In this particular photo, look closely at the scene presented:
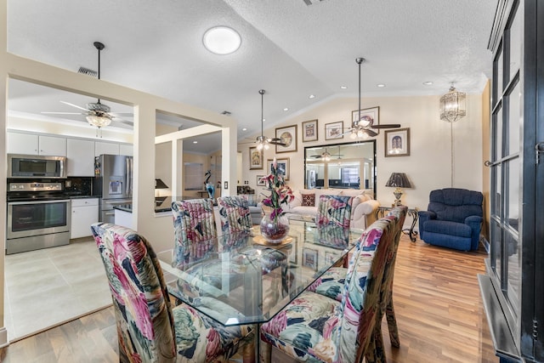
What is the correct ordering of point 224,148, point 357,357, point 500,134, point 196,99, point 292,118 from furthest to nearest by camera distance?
point 292,118 > point 196,99 > point 224,148 > point 500,134 > point 357,357

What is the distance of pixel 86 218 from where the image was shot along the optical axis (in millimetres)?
4398

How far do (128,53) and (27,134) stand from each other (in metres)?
2.72

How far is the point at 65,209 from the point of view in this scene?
4.15 m

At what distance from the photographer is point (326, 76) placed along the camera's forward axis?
15.0 feet

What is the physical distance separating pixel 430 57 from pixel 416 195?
291 cm

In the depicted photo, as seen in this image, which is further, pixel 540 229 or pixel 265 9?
pixel 265 9

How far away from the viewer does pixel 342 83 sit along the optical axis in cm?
495

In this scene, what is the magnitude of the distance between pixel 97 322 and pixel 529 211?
2.76 m

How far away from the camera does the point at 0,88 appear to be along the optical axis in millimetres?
1603

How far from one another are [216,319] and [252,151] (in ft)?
23.7

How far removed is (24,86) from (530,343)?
550 cm

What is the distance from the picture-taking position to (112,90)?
229cm

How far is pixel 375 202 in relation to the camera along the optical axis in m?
5.04

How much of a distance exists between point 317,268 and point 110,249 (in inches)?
46.4

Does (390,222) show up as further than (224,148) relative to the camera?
No

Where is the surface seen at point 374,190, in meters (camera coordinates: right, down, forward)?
(2.52, 0.21, 5.61)

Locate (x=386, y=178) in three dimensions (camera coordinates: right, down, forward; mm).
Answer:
(2732, -61, 5445)

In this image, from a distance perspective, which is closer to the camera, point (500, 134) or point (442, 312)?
point (500, 134)

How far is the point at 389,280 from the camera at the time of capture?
4.49ft

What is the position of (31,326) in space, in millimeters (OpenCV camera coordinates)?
(-1913, 1158, 1815)

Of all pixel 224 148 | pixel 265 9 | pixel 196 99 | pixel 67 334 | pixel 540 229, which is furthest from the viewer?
pixel 196 99

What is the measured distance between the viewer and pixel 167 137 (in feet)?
15.2
